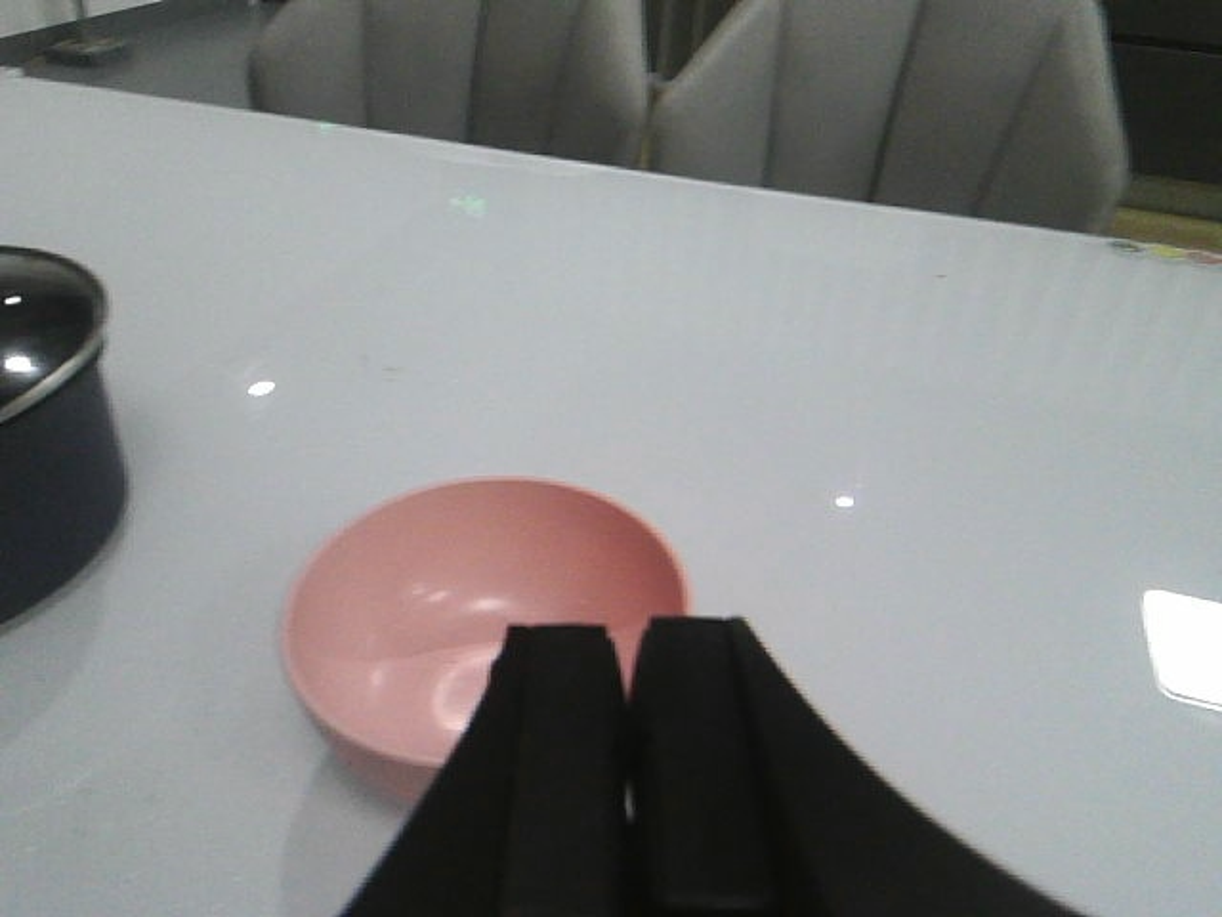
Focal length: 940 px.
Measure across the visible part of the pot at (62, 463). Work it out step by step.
True span: about 14.1 cm
Edge pixels: (63, 258), (63, 583)
Span in pixels = 583 - 258 = 325 px
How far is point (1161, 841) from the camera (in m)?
0.32
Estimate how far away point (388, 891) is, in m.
0.07
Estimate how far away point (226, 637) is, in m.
0.37
